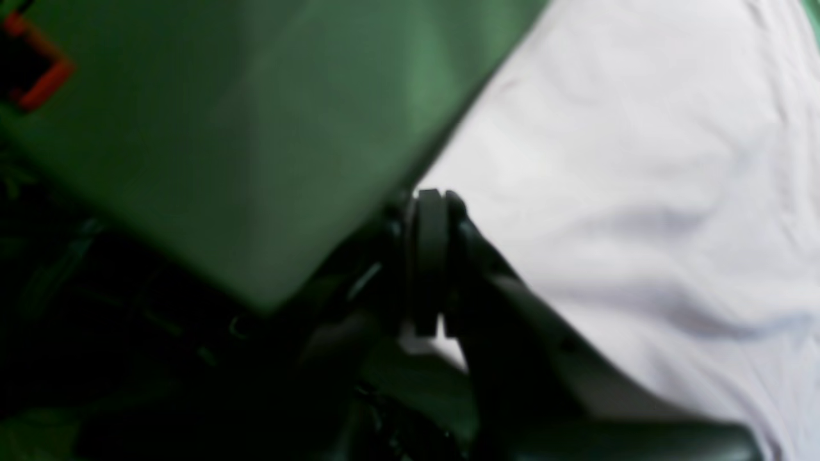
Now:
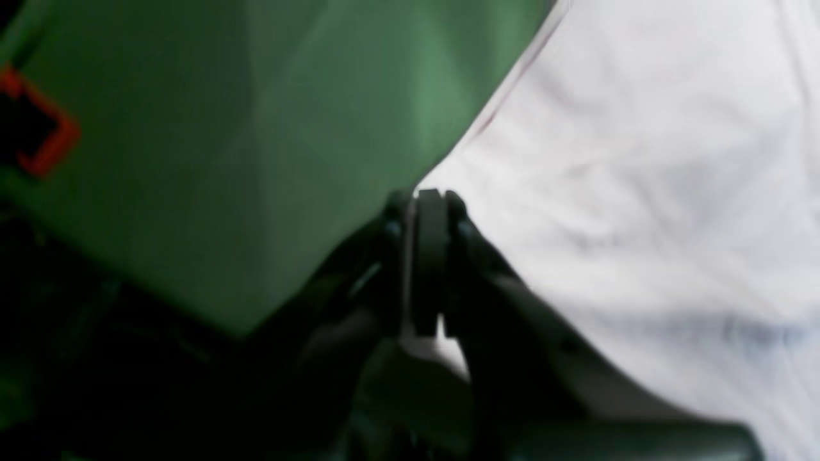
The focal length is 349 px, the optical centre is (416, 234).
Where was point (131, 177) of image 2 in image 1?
[126, 120]
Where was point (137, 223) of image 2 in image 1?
[128, 166]
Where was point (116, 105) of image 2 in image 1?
[116, 47]
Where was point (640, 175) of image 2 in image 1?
[618, 175]
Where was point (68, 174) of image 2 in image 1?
[61, 110]
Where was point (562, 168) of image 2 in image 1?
[547, 159]
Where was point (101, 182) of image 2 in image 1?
[94, 121]
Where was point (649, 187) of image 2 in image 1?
[625, 187]
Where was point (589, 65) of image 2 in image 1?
[580, 67]
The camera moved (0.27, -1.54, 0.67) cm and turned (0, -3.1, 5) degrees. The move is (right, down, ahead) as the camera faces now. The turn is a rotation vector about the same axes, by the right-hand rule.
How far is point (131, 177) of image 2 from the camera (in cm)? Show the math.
In image 1: (126, 120)
Lens distortion: small
With the camera's turn undone = (126, 120) rotated by (0, 3.1, -5) degrees = (148, 149)
Parallax in y = 149 − 177 = -28 px
Pixels from centre = 149 − 234 = -85 px
Depth = (focal length × move down − pixels from centre × move ahead) ÷ parallax = (349 × (-1.54) − (-85) × 0.67) ÷ (-28) = (-537.46 − (-56.95)) ÷ (-28) = -480.51 ÷ (-28) = 17.2 cm
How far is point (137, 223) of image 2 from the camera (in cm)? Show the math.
In image 1: (128, 166)
Lens distortion: small
With the camera's turn undone = (128, 166) rotated by (0, 3.1, -5) degrees = (154, 192)
Parallax in y = 192 − 223 = -31 px
Pixels from centre = 192 − 234 = -42 px
Depth = (focal length × move down − pixels from centre × move ahead) ÷ parallax = (349 × (-1.54) − (-42) × 0.67) ÷ (-31) = (-537.46 − (-28.14)) ÷ (-31) = -509.32 ÷ (-31) = 16.4 cm
